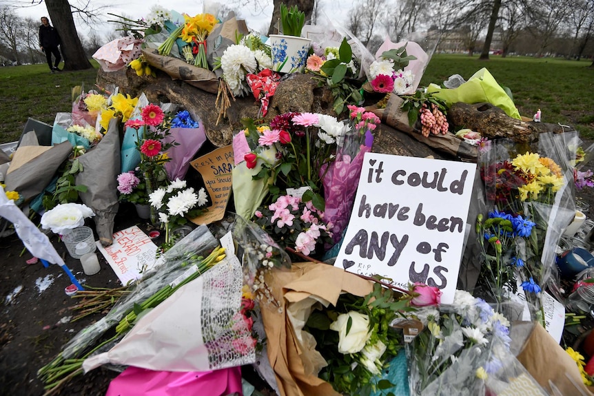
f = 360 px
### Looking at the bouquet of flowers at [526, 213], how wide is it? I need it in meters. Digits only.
0.24

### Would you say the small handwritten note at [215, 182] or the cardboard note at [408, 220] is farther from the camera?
small handwritten note

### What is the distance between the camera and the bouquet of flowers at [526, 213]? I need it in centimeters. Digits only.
95

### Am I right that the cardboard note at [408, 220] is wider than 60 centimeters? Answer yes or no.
no

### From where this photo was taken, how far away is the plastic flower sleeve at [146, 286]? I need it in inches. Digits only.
34

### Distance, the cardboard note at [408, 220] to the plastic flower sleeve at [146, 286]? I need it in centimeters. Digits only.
64

